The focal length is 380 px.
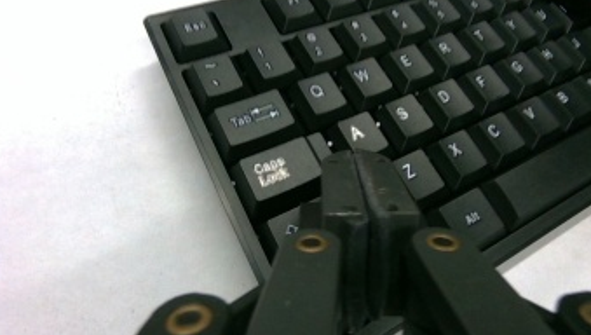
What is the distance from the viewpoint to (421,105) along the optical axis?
134mm

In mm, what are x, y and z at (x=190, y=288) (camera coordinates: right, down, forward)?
(-31, 36, 116)

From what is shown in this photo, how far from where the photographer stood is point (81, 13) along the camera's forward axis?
0.158 meters

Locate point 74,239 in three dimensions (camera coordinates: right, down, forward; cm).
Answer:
(-6.6, 2.2, 11.8)

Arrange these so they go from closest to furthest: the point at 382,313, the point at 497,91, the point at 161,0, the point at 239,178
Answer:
the point at 382,313 < the point at 239,178 < the point at 497,91 < the point at 161,0

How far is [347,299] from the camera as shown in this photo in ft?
0.254

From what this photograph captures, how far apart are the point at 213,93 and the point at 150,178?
0.036m

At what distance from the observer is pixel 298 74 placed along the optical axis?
13.1 cm

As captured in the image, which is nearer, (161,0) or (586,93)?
(586,93)

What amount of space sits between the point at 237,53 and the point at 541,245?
12.9 centimetres

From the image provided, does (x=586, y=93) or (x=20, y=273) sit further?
(x=586, y=93)

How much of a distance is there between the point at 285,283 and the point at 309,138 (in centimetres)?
6.6

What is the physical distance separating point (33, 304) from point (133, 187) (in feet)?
0.133

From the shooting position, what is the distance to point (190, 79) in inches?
5.00

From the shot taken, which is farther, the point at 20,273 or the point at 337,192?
the point at 20,273

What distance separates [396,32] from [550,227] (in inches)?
3.46

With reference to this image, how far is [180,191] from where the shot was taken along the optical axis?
12.9 cm

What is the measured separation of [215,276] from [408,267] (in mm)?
68

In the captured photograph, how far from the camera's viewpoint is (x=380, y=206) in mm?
75

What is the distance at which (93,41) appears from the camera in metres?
0.152

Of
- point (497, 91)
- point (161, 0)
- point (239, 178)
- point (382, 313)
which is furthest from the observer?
point (161, 0)

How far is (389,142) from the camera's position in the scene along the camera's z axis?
12.6 cm

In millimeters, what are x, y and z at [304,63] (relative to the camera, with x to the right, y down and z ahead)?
(3, -37, 133)
